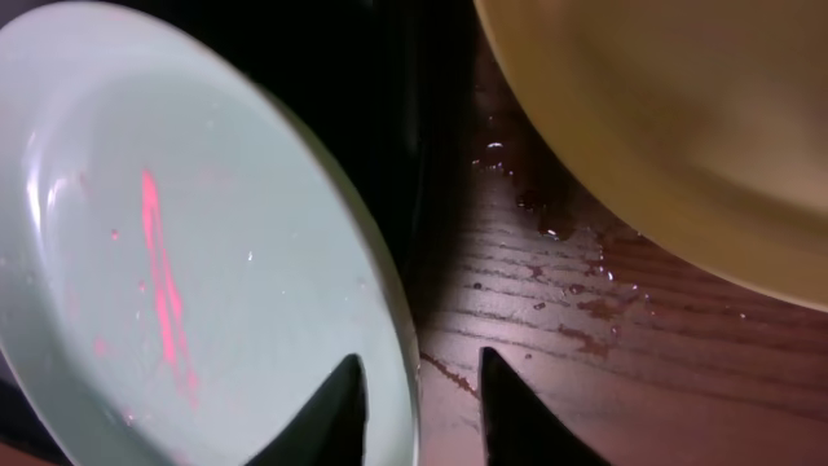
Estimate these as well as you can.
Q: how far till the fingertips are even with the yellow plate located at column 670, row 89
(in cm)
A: About 2.8 cm.
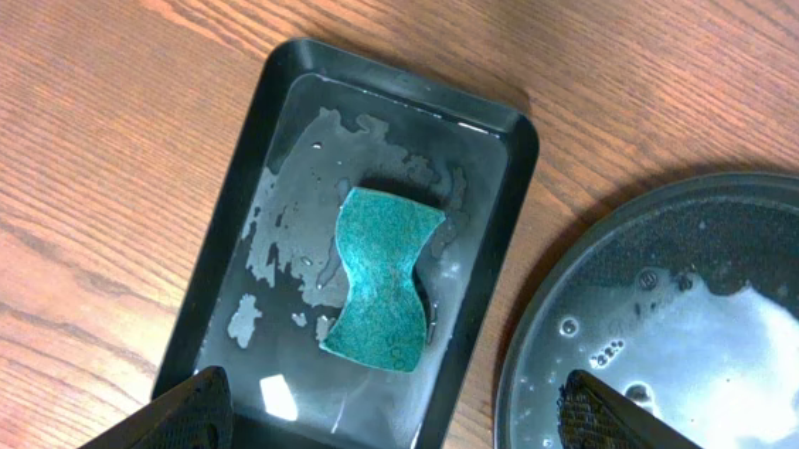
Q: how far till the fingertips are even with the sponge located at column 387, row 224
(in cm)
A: About 20.4 cm.
